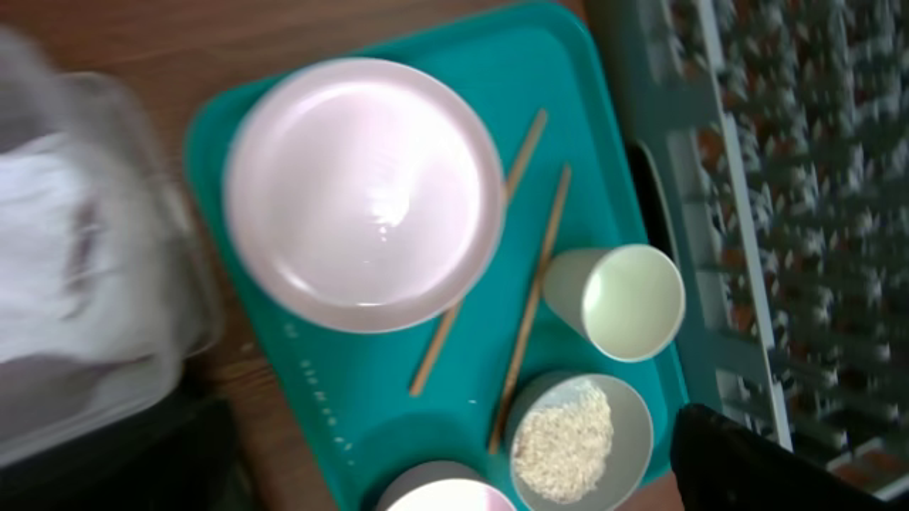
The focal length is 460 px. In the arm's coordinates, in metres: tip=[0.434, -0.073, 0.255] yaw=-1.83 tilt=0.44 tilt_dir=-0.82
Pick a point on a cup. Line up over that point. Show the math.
Cup: at (614, 288)
Where the gripper would land: (371, 272)
Offset right in the image ≈ 0.153 m
Offset up in the image ≈ -0.006 m
Image right, in the arm's axes = (cos(yaw), sin(yaw)) = (cos(-1.83), sin(-1.83)) = (-0.256, -0.967)
Image up, in the arm's axes = (-sin(yaw), cos(yaw)) = (0.967, -0.256)
Move = offset right · image right + offset up · image up = 0.153 · (-0.256, -0.967) + (-0.006) · (0.967, -0.256) = (-0.045, -0.146) m
Goal = tip + move = (0.434, -0.073) + (-0.045, -0.146) = (0.389, -0.219) m
Length of the move = √((-0.045)² + (-0.146)²) = 0.153 m
Lined up to begin with (within 0.02 m)? 0.153 ≥ 0.02, so no
